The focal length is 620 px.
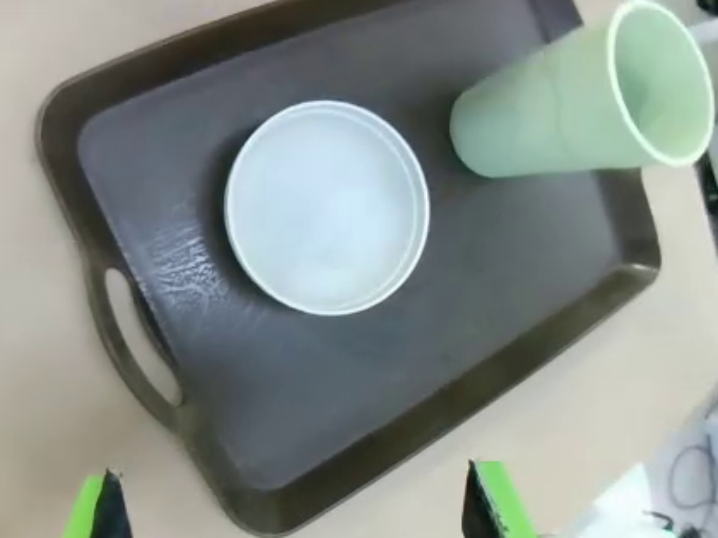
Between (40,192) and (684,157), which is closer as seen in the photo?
(684,157)

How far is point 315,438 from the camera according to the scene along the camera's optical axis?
0.379 metres

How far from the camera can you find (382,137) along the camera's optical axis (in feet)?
1.118

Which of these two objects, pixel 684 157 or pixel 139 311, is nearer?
pixel 684 157

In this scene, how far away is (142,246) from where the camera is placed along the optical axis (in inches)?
13.21

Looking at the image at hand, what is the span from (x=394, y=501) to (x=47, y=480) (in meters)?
0.229

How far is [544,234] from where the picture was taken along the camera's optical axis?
45.2 centimetres

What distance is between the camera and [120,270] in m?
0.329

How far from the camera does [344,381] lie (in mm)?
386

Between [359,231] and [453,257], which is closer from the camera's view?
[359,231]

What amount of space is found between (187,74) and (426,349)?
23.3 cm

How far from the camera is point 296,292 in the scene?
33.0cm

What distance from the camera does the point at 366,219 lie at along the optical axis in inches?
14.35

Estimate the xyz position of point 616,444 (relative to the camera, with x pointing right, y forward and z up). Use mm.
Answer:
(227, 498, -151)

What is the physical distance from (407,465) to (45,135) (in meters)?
0.309

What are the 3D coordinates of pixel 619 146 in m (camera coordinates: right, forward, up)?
(0.129, 0.286, 0.062)

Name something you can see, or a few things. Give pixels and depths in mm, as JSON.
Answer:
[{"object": "whitish-blue bowl", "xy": [327, 205], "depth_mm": 363}, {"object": "tall pale green cup", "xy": [576, 93], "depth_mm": 289}, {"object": "dark brown tray", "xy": [164, 178], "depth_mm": 340}]

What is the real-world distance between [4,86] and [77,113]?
5.1 cm
